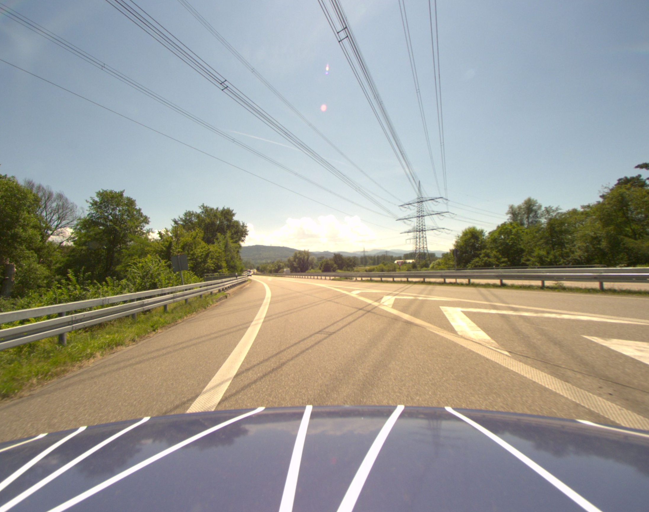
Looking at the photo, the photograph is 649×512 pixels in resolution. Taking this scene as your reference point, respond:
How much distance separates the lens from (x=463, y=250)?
56156 mm

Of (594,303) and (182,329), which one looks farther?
(594,303)

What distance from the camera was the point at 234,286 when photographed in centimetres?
2376

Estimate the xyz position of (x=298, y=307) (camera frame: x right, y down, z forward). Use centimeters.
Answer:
(-118, 221, 1142)

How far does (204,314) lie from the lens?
34.9 ft

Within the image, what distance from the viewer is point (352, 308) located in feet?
34.2

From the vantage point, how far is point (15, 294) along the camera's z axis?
2983 cm

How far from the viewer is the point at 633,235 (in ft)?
116

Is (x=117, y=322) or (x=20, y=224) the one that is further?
(x=20, y=224)

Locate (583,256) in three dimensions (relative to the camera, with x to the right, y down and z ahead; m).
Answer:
(34.89, 0.20, 38.90)

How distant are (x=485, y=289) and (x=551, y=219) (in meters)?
41.7

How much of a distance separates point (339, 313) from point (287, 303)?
13.9 ft

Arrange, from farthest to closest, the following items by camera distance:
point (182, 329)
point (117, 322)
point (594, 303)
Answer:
1. point (594, 303)
2. point (182, 329)
3. point (117, 322)

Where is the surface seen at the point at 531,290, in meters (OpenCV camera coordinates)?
(9.43, 1.63, 12.92)

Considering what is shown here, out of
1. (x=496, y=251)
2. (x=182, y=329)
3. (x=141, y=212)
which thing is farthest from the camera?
(x=496, y=251)

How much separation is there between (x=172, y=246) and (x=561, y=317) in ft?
92.8

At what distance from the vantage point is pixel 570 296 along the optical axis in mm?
10521

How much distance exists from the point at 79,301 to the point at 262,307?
23.2ft

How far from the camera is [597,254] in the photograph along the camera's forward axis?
37.9m

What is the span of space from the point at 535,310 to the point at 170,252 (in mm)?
28476

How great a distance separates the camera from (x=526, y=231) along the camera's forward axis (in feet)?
172

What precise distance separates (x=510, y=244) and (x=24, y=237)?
73.9 metres

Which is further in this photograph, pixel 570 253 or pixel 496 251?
pixel 496 251
